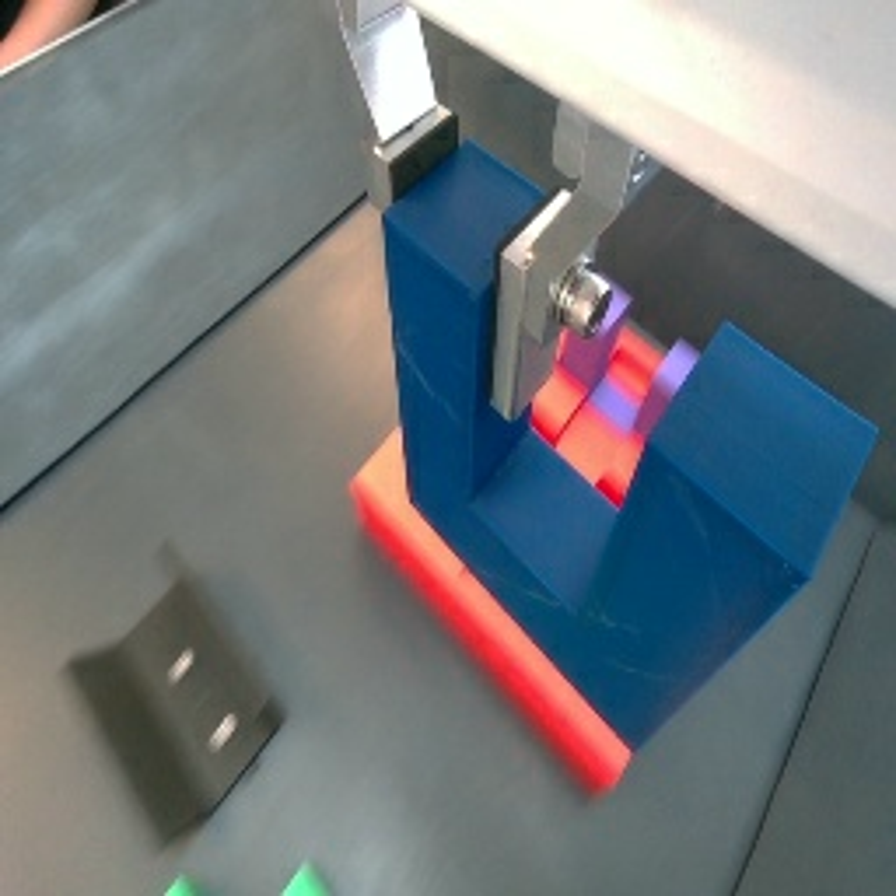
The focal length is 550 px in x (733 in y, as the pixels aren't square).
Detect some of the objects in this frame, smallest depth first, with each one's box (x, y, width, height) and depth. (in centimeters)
- red block: [350, 430, 280, 361]; 33.4 cm
- black metal bracket: [70, 578, 210, 262]; 37.9 cm
- purple block: [634, 340, 66, 98]; 37.9 cm
- red block: [556, 402, 88, 106]; 42.3 cm
- purple block: [560, 284, 70, 108]; 42.5 cm
- red block: [532, 368, 56, 76]; 43.3 cm
- purple block: [588, 378, 52, 52]; 44.3 cm
- red block: [609, 326, 56, 73]; 45.2 cm

